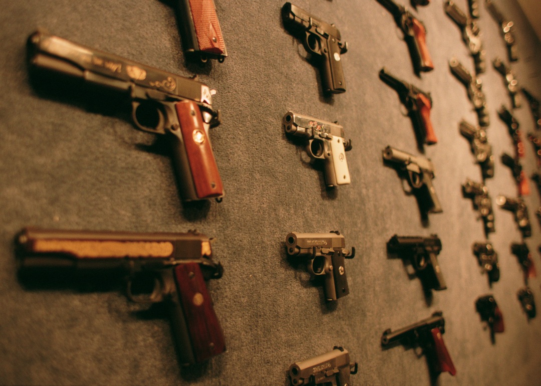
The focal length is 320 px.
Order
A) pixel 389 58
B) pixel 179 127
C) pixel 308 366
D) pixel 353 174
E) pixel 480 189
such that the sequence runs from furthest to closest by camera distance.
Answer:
pixel 480 189, pixel 389 58, pixel 353 174, pixel 308 366, pixel 179 127

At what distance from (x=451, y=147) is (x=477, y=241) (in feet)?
2.99

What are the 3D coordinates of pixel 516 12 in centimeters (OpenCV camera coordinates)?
(379, -278, 487)

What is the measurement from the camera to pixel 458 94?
10.4ft

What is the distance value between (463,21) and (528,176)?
8.25 ft

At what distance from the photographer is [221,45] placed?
3.76 feet

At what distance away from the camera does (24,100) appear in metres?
0.82

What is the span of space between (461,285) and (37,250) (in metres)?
2.88

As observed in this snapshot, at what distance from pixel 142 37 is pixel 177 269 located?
78cm

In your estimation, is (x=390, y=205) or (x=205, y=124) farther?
(x=390, y=205)

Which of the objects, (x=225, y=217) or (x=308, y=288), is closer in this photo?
(x=225, y=217)

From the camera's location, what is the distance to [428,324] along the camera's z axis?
6.66ft

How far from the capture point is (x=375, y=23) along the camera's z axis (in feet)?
7.45

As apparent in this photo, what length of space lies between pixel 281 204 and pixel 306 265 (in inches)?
11.7

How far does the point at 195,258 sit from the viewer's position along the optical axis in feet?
3.16

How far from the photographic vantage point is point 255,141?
4.30ft

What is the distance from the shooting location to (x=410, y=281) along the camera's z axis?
2074 millimetres

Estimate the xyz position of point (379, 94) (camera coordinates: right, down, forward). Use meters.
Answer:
(0.75, -0.67, 2.18)

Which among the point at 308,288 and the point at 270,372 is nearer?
the point at 270,372

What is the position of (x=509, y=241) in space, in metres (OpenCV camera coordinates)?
(2.68, 0.55, 3.55)

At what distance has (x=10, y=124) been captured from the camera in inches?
31.2

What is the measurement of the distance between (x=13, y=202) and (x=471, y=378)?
307 cm

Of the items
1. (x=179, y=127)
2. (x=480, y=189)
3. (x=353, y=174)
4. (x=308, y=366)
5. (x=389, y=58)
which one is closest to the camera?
(x=179, y=127)
